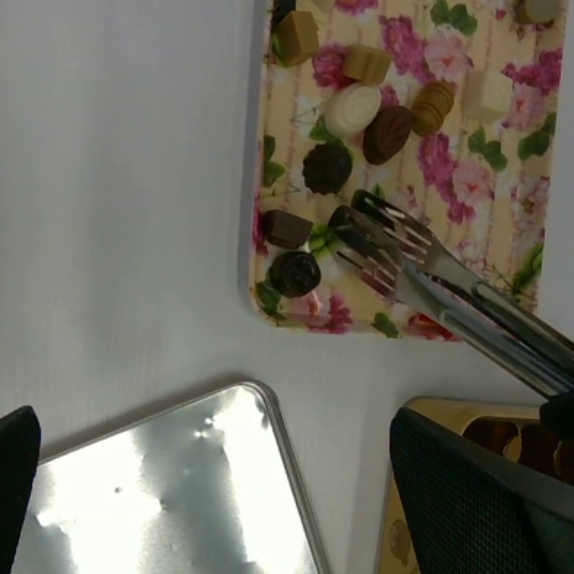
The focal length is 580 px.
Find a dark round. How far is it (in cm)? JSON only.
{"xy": [295, 274], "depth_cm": 32.8}
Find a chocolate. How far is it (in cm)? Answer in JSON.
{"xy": [390, 131], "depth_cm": 34.4}
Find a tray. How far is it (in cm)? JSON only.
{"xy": [481, 198], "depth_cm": 38.2}
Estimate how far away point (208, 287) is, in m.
0.328
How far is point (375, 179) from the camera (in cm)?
35.4
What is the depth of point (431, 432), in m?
0.123
